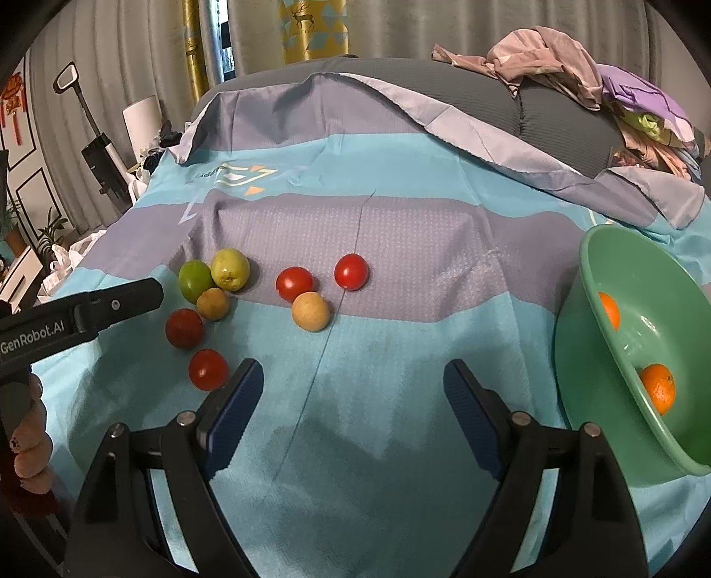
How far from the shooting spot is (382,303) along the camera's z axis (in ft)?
0.678

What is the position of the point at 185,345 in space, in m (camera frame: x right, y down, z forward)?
(-0.130, 0.041, 0.174)

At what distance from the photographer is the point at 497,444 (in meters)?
0.061

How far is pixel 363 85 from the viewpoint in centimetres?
40.4

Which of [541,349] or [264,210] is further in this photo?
[264,210]

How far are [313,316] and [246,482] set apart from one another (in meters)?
0.115

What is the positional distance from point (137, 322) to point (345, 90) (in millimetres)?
505

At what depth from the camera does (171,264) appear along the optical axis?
21.7cm

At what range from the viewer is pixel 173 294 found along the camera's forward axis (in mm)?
208

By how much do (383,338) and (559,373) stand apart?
0.123 meters

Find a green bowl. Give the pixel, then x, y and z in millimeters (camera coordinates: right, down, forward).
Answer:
[591,276], at (123, -8, 104)

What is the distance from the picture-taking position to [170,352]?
177 mm

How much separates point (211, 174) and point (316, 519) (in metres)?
0.533

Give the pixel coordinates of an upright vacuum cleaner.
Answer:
(96, 147)

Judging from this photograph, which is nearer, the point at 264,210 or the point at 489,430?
the point at 489,430

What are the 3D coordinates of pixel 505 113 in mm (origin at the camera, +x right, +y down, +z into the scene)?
(292, -349, 394)

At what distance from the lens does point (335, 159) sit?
422mm

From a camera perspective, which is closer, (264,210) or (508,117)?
(264,210)

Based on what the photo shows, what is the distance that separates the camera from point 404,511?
0.321 ft

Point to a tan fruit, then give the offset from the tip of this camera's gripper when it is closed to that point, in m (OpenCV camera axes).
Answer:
(310, 311), offset (-0.032, -0.022, 0.053)
